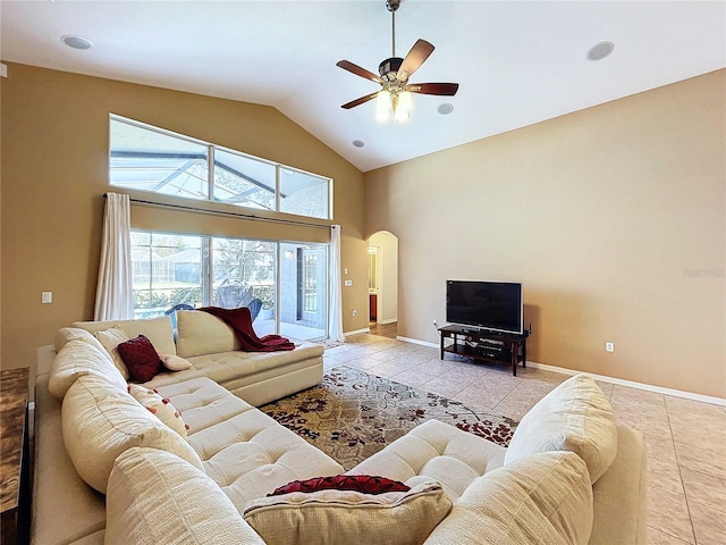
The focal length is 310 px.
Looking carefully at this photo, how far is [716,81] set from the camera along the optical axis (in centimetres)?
330

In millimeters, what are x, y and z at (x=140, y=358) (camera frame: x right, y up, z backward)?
(-1899, -730, -2658)

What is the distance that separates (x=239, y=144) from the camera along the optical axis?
4.82 meters

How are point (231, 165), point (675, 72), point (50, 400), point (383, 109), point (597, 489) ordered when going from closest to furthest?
point (597, 489), point (50, 400), point (383, 109), point (675, 72), point (231, 165)

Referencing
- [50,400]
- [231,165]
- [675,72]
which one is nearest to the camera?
[50,400]

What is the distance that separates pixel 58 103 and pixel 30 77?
28 cm

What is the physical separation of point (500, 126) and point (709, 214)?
2624 millimetres

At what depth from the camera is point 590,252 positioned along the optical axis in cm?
407

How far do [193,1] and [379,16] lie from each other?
1.66m

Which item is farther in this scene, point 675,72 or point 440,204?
point 440,204

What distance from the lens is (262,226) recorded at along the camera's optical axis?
5.13 meters

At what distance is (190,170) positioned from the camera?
4398 millimetres

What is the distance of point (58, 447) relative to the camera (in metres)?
1.19

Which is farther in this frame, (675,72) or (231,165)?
(231,165)

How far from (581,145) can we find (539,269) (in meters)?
1.71

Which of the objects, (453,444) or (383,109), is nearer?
(453,444)

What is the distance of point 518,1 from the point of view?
2816mm

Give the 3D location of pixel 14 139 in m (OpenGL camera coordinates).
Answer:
(-3.51, 1.34, -3.14)

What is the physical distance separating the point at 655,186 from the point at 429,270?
3166 millimetres

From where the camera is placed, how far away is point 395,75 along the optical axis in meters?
2.70

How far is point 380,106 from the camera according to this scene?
2.77 metres

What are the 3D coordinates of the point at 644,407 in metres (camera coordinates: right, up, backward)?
(2.96, -1.41, -3.28)

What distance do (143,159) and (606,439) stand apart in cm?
506
